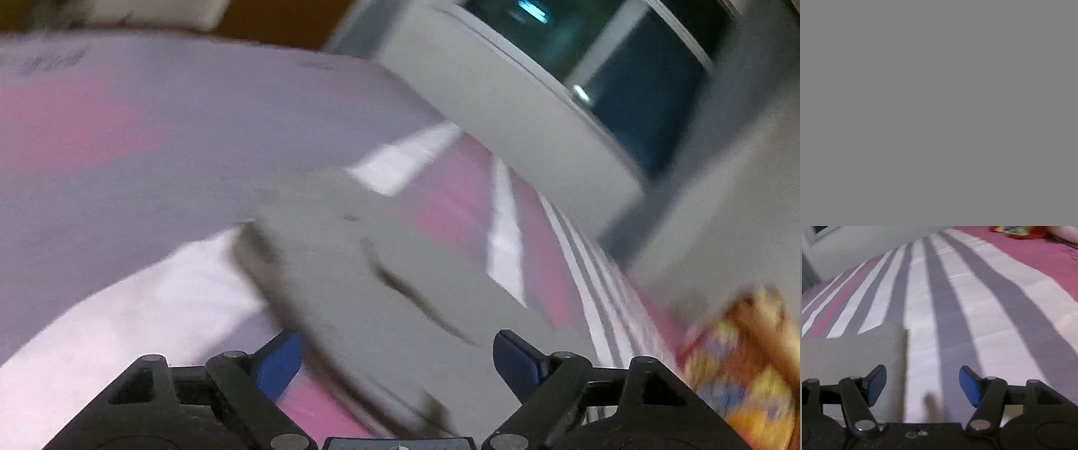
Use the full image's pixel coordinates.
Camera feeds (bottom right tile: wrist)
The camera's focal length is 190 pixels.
[INFO] farther from viewpoint the spot at pixel (857, 411) vs the striped bedsheet at (981, 308): striped bedsheet at (981, 308)
[INFO] front-most of the spot at pixel (961, 306), the spot at pixel (1015, 435): spot at pixel (1015, 435)
[INFO] sensor-to-spot at pixel (844, 307) distance (centimeters): 50
[INFO] camera range to the spot at pixel (965, 312) (centimeters): 29
[INFO] the spot at pixel (921, 343) depth from viewpoint (centimeters): 26
[INFO] measured depth of the spot at pixel (873, 284) (centimeters): 58
[INFO] real distance the spot at pixel (844, 307) to the spot at pixel (961, 306) (centimeters): 37
